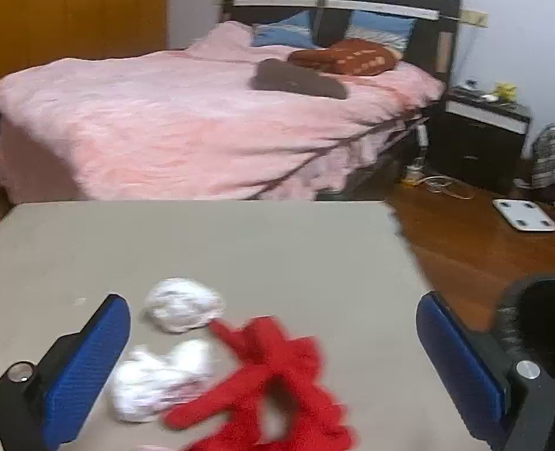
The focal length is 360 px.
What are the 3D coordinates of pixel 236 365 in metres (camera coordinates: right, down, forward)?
(-0.033, 0.118, 0.283)

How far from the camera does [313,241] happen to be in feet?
1.458

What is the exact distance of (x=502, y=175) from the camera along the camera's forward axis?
64.59 inches

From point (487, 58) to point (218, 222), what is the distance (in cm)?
207.0

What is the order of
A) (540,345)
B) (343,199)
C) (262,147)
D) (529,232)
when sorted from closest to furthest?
(540,345)
(262,147)
(343,199)
(529,232)

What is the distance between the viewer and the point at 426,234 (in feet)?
4.459

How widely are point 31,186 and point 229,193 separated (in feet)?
2.336

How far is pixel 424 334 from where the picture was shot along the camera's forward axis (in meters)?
0.102

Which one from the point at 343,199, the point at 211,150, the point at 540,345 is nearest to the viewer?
the point at 540,345

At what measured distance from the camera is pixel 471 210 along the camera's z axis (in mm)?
1540

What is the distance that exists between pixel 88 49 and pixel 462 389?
3.438 meters

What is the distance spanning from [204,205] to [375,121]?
35.04 inches

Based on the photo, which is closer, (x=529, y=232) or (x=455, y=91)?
(x=529, y=232)

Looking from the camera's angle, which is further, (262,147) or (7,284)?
(262,147)

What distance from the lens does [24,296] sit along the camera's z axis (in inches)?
12.30

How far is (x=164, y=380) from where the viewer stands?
0.214 m

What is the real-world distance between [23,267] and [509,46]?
7.722 feet

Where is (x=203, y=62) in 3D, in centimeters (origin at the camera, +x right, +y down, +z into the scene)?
(-37.6, -81.4, 164.2)

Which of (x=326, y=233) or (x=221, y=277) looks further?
(x=326, y=233)

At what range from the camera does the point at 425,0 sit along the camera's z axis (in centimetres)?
174.1

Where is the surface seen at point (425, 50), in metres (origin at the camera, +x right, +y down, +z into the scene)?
(0.905, -1.034, 1.834)

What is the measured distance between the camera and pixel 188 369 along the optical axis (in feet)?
0.727

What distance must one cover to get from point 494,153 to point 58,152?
1903 mm
